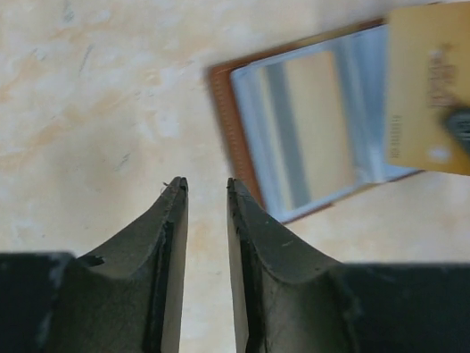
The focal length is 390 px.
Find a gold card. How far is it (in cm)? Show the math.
Location: (451, 37)
Edges: (433, 170), (454, 3)
Apparent size = √((454 − 433)² + (170 − 3)²) = 168 px
Physical size ≈ 8.3 cm
Depth = focal length × physical size / apparent size = 390 × 8.3 / 168 = 19.3 cm
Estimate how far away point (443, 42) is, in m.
0.182
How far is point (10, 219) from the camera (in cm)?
19.6
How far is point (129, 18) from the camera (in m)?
0.202
